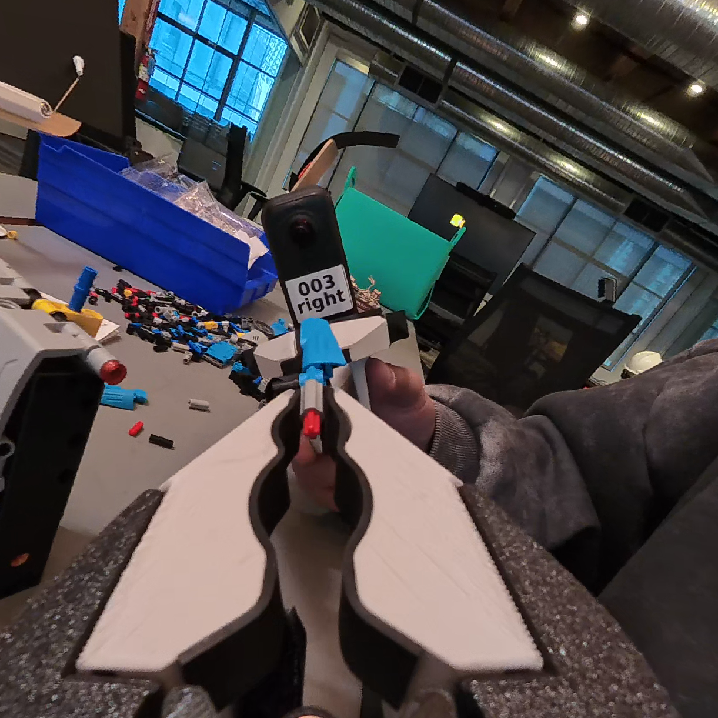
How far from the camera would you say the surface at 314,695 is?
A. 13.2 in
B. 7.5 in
B. 7.5 in
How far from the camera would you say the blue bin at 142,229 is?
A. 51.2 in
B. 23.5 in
B. 23.5 in
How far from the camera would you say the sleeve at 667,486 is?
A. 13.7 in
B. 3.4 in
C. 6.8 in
A. 13.7 in
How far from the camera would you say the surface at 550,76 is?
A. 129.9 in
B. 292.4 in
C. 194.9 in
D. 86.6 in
C. 194.9 in
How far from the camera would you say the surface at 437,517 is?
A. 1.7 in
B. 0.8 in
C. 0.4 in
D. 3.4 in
D. 3.4 in
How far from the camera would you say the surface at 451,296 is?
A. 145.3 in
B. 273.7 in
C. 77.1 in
A. 145.3 in
